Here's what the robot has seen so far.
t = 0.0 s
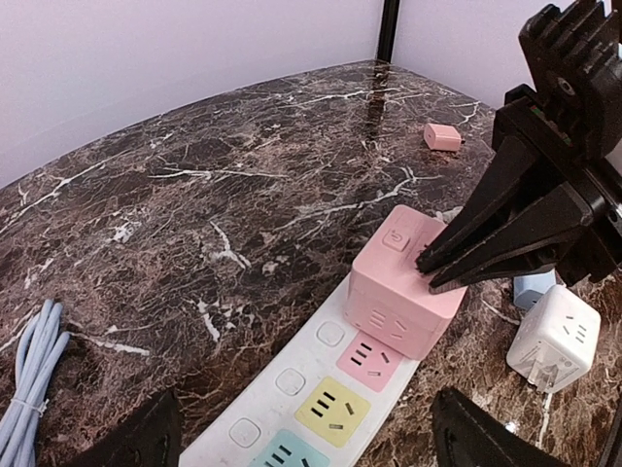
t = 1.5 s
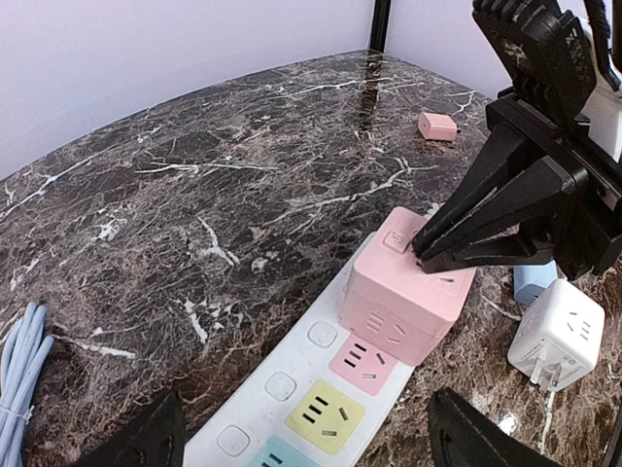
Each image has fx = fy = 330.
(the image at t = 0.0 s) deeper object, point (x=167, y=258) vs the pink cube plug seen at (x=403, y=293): point (x=167, y=258)
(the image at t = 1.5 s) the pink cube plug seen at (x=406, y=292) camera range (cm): 15.3
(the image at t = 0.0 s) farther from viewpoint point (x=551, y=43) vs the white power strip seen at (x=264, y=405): white power strip seen at (x=264, y=405)
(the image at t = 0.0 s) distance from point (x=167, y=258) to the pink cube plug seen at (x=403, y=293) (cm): 21.5
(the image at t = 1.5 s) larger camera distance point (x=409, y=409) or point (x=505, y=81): point (x=505, y=81)
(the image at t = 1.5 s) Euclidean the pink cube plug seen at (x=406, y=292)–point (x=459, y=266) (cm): 3.0
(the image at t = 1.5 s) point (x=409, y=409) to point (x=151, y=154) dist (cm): 38.8
